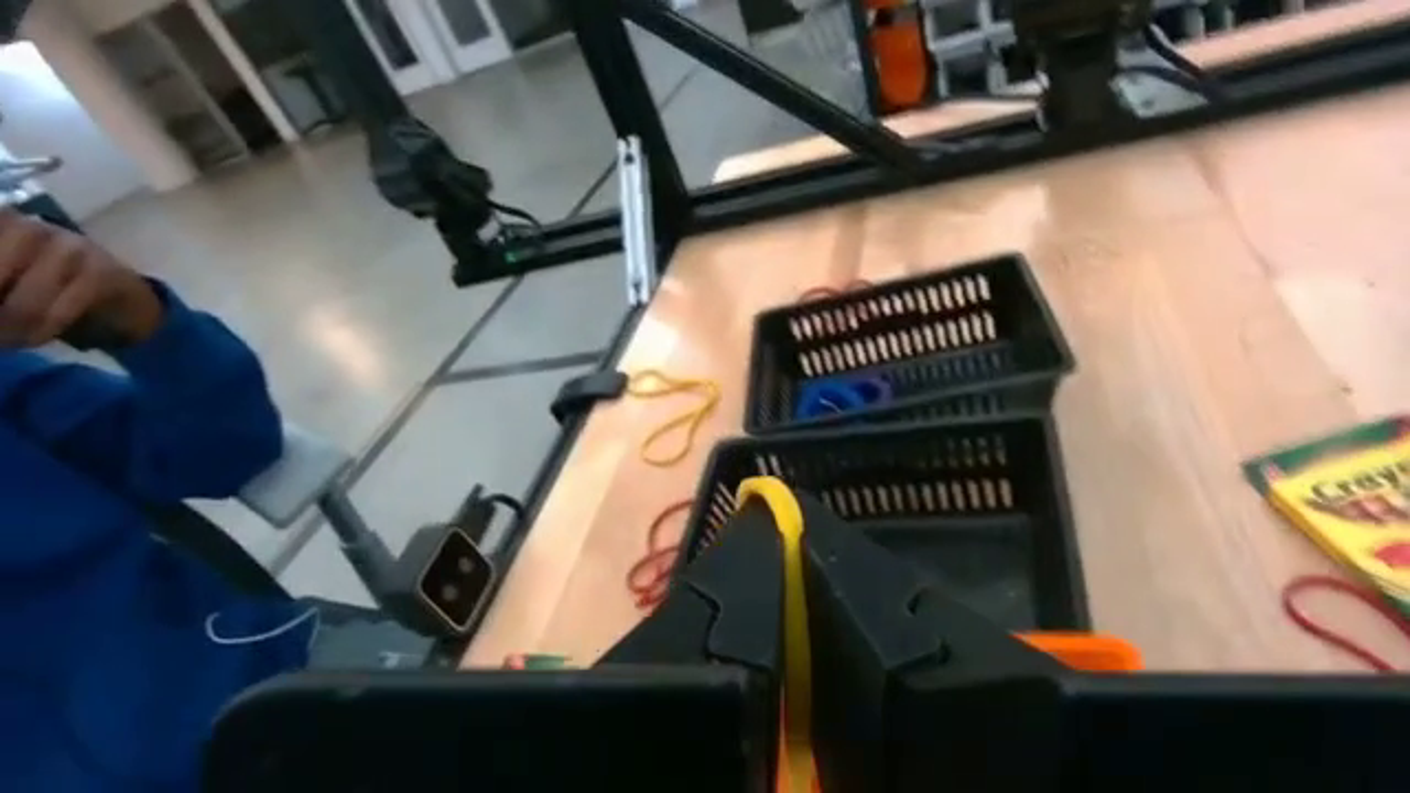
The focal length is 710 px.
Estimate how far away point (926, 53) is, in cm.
230.4
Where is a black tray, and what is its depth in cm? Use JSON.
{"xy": [952, 333], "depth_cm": 42.1}
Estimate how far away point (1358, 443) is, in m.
0.289
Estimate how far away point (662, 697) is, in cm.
3.4
